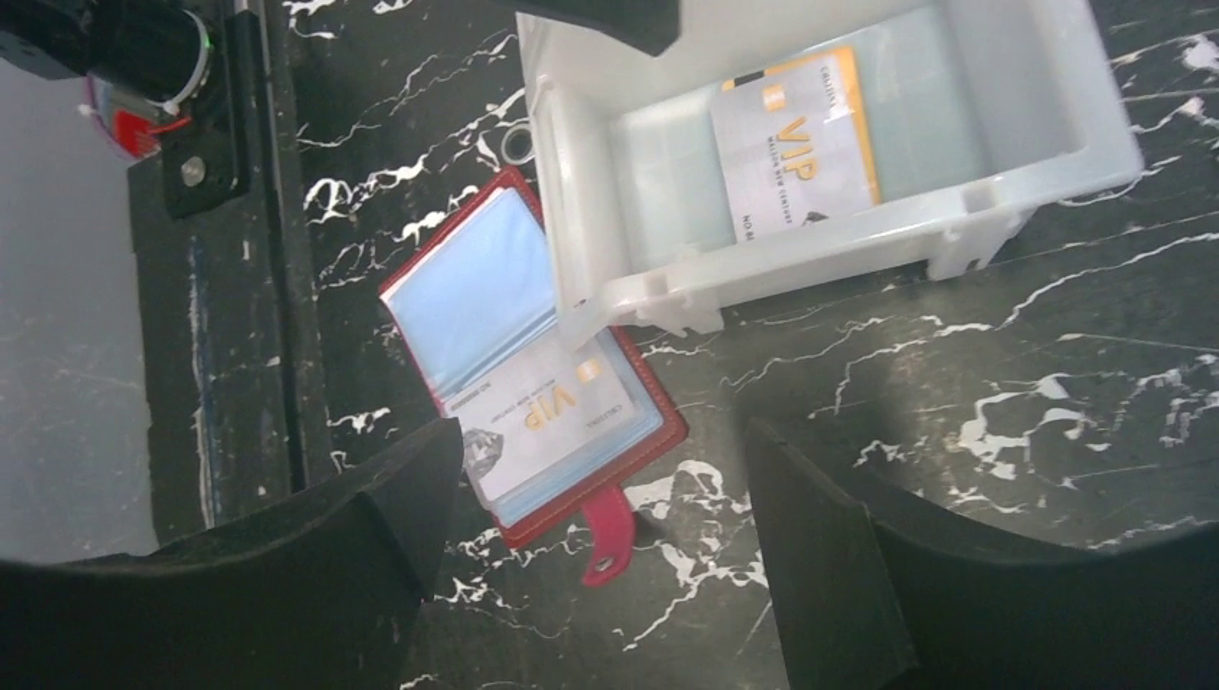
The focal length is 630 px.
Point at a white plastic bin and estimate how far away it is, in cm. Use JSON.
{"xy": [992, 101], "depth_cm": 22.0}
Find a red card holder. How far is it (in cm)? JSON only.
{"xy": [594, 496], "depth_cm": 28.2}
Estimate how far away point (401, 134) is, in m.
0.348
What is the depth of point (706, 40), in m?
0.262
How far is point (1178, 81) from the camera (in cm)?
21.6
